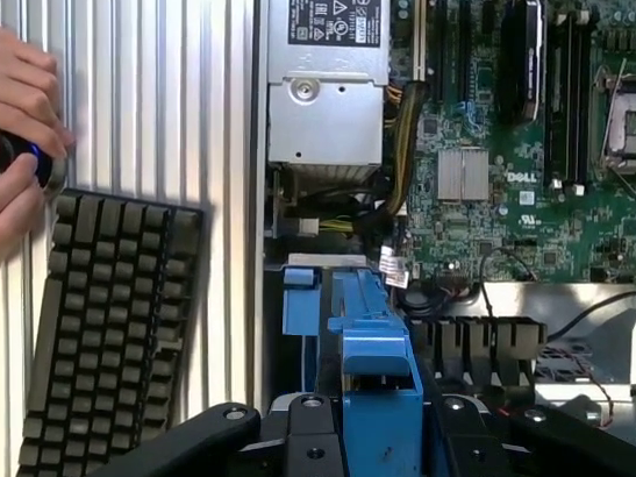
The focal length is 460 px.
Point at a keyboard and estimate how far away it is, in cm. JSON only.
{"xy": [113, 328], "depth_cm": 38.7}
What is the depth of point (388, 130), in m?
0.37
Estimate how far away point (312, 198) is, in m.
0.33
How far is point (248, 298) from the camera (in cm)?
42.1
